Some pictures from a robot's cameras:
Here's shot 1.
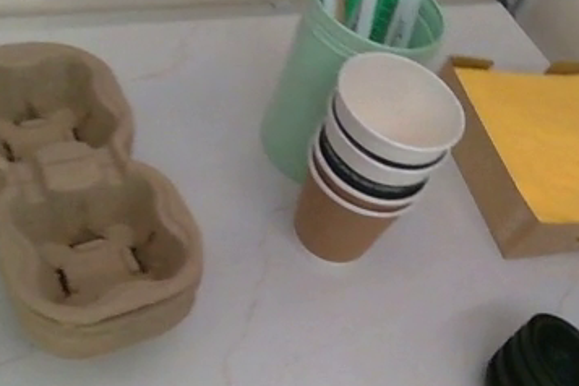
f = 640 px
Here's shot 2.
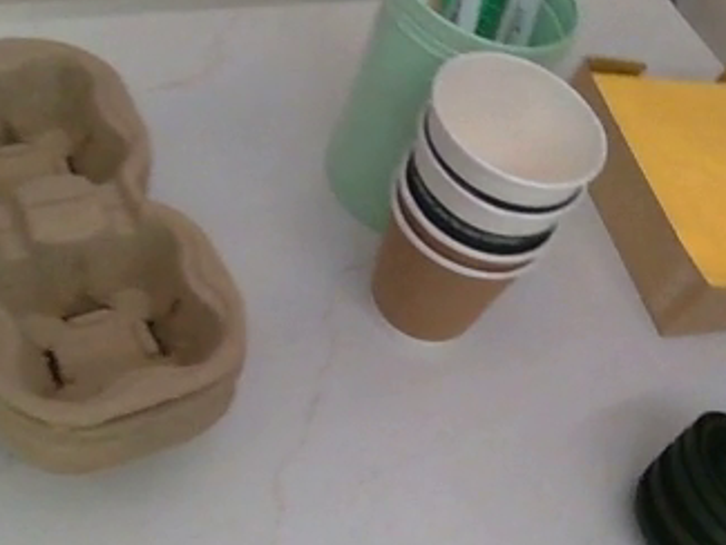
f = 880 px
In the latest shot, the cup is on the right.
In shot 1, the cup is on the right.
